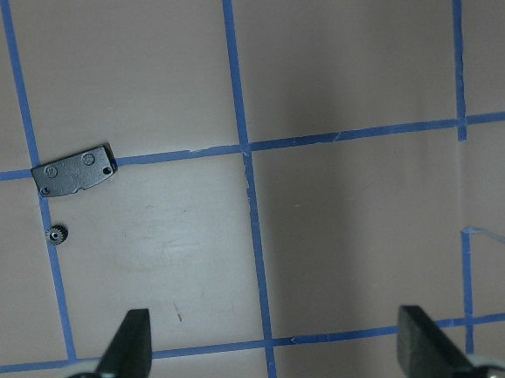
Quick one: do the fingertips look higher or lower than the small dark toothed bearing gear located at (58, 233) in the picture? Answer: The fingertips are lower in the picture.
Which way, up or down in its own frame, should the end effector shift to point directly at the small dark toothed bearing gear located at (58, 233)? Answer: Go down.
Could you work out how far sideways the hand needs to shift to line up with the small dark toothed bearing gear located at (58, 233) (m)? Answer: That's 0.225 meters left.
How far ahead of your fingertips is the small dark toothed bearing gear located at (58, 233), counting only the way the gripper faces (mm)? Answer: Around 302 millimeters to go.
